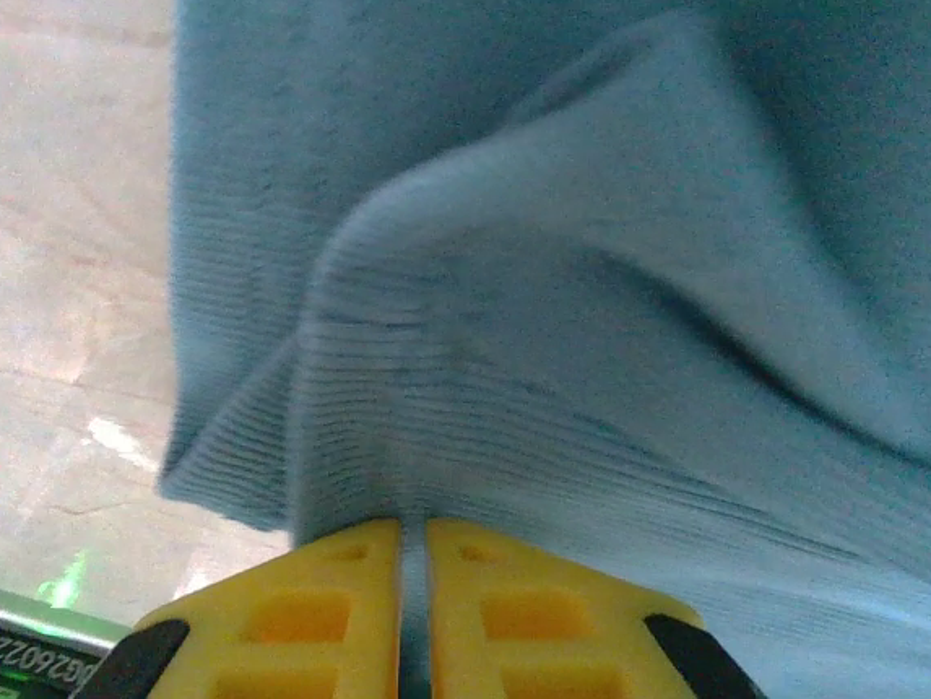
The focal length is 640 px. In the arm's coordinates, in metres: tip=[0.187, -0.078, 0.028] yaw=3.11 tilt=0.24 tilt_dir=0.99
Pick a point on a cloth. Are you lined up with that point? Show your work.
Cloth: at (556, 204)
Spot straight below the gripper: (422, 480)
Error right in the picture ≈ 0.013 m
Error up in the picture ≈ 0.053 m
Picture right, in the arm's axes = (cos(yaw), sin(yaw)) = (cos(3.11), sin(3.11)) = (-1.000, 0.032)
Picture up, in the arm's axes = (-sin(yaw), cos(yaw)) = (-0.032, -1.000)
Move = error right × picture right + error up × picture up = 0.013 × (-1.000, 0.032) + 0.053 × (-0.032, -1.000) = (-0.015, -0.053) m
Goal = tip + move = (0.187, -0.078) + (-0.015, -0.053) = (0.172, -0.131) m
Length of the move = √((-0.015)² + (-0.053)²) = 0.055 m
Lined up (within 0.02 m)? 0.055 ≥ 0.02, so no
